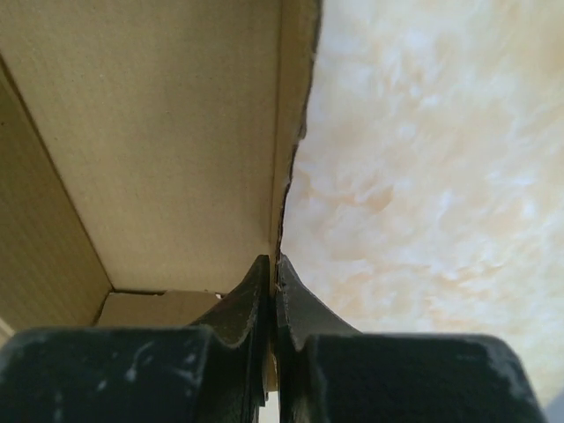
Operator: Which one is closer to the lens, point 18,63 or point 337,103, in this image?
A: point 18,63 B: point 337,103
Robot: A
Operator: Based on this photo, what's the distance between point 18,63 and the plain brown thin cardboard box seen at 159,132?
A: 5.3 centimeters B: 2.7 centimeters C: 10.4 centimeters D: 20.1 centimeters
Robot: A
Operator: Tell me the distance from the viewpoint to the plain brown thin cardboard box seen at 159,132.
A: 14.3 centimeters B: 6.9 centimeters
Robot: A
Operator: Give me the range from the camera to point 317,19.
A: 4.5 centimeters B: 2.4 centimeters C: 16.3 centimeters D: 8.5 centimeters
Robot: C
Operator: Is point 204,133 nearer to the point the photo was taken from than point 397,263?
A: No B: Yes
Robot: B
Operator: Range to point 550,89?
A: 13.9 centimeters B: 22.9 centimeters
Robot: B
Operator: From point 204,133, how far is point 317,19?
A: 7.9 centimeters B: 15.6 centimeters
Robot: A
